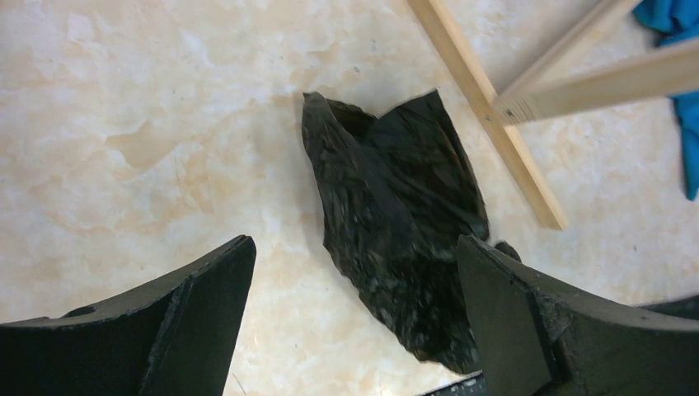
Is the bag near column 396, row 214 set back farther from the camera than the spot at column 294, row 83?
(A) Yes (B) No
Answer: (B) No
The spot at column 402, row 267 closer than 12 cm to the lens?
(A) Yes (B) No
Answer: (B) No
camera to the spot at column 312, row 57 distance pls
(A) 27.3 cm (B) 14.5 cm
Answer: (A) 27.3 cm
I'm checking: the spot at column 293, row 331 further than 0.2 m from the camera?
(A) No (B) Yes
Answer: (B) Yes
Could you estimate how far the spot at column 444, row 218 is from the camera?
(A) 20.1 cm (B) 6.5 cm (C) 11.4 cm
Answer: (A) 20.1 cm
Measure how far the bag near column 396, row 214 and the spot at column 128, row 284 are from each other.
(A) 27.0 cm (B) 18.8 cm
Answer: (B) 18.8 cm
